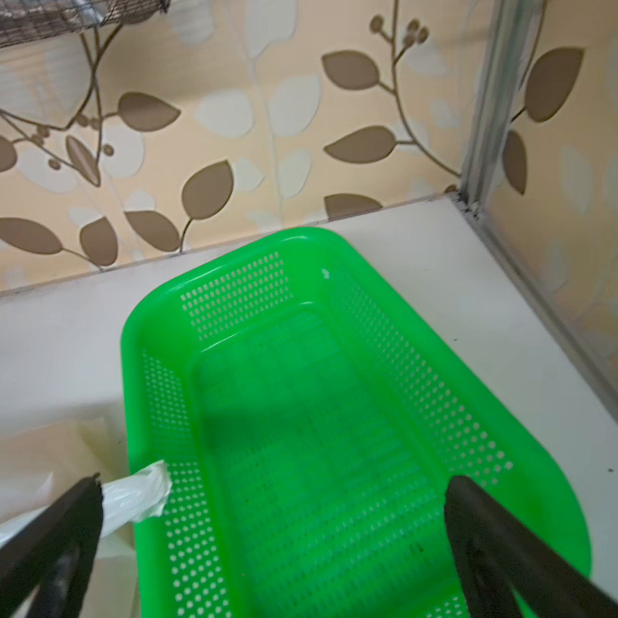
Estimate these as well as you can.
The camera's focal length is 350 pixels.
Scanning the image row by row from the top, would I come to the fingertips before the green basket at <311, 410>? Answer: No.
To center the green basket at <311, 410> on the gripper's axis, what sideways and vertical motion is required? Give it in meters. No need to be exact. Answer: 0.04 meters right, 0.18 meters down.
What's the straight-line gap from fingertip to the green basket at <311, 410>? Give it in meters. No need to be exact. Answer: 0.29 meters.
